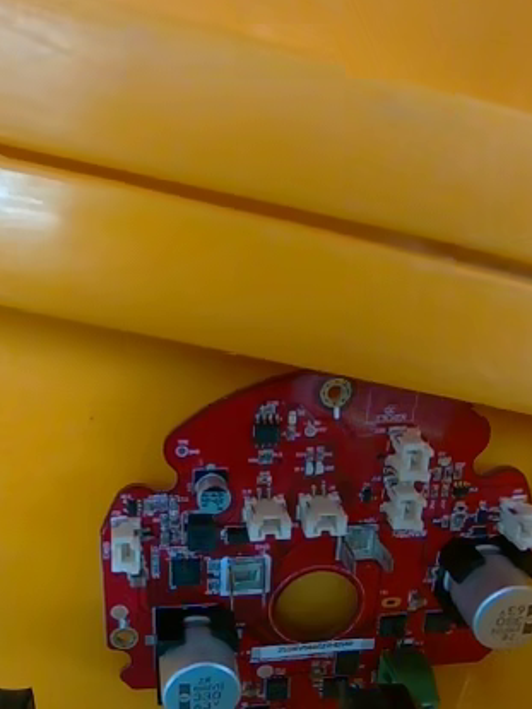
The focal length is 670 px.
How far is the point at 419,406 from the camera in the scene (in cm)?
13.6

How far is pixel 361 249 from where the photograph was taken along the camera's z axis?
0.075 metres

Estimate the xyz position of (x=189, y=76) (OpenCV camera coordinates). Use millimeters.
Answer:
(-8, -28, 68)

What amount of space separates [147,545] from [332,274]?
0.079 m

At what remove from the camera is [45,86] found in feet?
0.216

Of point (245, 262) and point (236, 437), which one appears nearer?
point (245, 262)

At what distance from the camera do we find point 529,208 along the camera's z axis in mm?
78

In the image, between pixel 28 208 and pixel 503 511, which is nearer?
pixel 28 208

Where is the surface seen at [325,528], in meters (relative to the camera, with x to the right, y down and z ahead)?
(0.011, 0.034, 0.131)

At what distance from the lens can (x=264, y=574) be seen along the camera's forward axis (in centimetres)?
13.9

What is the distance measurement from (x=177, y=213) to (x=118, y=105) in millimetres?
12

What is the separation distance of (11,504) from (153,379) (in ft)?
0.131

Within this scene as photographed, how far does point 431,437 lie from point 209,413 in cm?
4.6

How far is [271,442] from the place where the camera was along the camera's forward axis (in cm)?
13.1

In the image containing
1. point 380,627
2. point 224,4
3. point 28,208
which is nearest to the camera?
point 28,208

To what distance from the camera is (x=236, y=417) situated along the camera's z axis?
12.9 centimetres

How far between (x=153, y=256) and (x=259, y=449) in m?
0.068

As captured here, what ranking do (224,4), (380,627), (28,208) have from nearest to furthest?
(28,208) < (224,4) < (380,627)

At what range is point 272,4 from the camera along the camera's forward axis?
0.426 feet

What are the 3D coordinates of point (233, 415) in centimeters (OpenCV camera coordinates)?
(-0.6, 1.2, 12.9)

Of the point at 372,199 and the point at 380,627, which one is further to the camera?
the point at 380,627

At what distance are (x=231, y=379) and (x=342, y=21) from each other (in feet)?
0.236

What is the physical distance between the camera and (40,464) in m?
0.135
